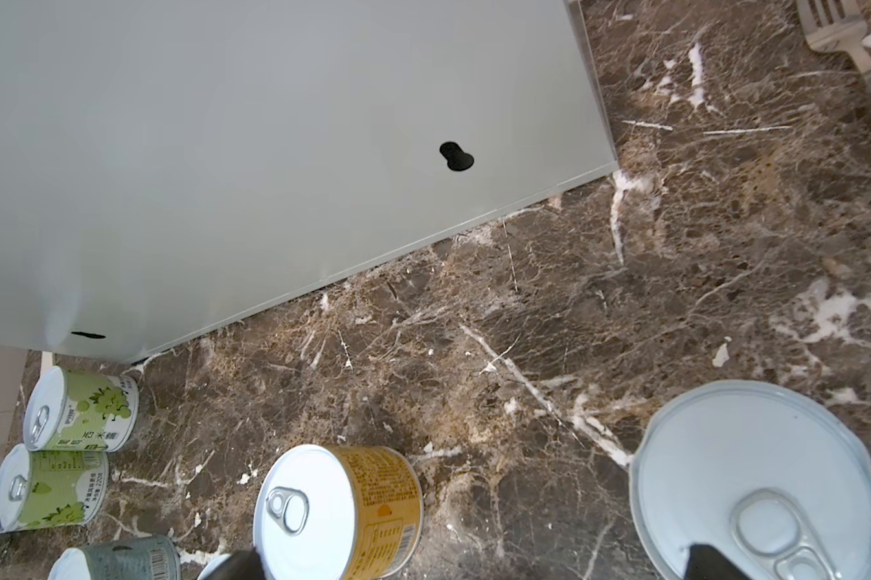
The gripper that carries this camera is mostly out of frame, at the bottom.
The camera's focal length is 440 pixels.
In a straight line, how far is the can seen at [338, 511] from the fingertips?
It's 15 cm.
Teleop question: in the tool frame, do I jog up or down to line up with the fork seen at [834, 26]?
The gripper should go up.
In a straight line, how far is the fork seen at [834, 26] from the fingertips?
It's 29 cm.
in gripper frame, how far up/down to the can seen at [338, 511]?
Go 10 cm down.
